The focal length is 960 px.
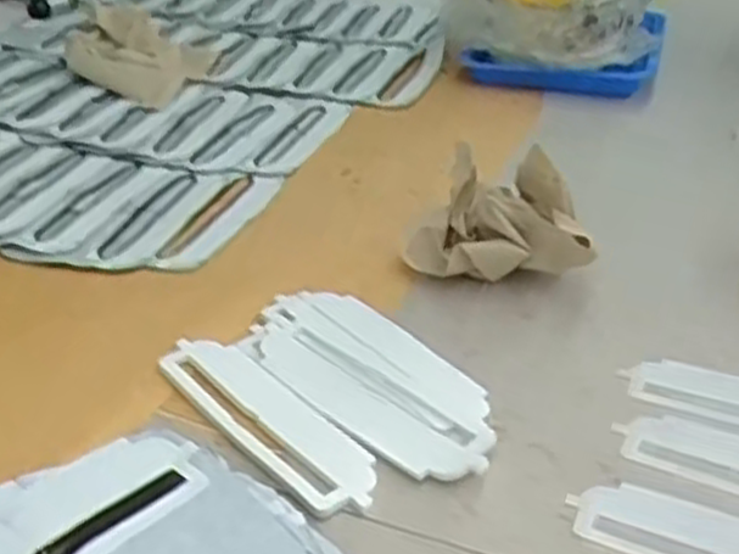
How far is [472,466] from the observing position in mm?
527

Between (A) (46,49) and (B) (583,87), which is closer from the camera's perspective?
(B) (583,87)

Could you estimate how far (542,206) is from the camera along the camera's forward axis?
0.69 metres

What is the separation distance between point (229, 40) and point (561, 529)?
796 millimetres

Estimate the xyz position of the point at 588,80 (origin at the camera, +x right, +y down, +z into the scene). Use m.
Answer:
(0.224, -0.200, 0.981)

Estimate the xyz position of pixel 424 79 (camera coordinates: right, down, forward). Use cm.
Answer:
(6.3, -22.7, 110.1)

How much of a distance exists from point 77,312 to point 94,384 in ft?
0.26

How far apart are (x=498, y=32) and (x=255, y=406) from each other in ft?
1.88

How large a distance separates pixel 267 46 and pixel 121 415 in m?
0.65

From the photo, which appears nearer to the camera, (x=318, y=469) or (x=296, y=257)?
(x=318, y=469)

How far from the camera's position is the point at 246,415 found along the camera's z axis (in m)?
0.58

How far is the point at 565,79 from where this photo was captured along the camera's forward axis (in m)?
0.98

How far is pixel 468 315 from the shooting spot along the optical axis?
0.67 m

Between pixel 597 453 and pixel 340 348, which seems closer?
pixel 597 453

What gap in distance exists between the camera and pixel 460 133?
36.38 inches

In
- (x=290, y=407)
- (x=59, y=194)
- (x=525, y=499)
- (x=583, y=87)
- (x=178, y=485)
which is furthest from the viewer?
(x=583, y=87)

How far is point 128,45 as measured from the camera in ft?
3.39

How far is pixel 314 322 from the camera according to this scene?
25.56 inches

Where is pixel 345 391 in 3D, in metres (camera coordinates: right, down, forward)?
(-0.015, 0.070, 0.587)

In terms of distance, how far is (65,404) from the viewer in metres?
0.60

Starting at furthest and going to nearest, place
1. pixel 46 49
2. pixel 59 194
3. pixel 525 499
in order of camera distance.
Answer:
pixel 46 49, pixel 59 194, pixel 525 499

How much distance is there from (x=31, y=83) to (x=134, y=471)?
0.70m

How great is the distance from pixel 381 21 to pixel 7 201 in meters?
0.63
